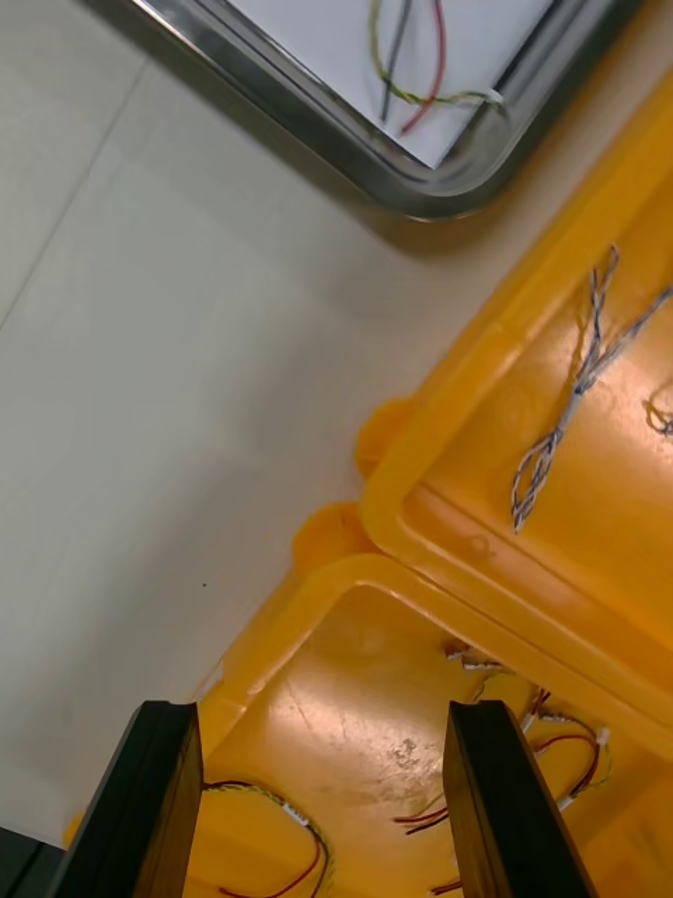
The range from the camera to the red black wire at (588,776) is 36 cm.
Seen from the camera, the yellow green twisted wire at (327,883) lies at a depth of 37 cm.
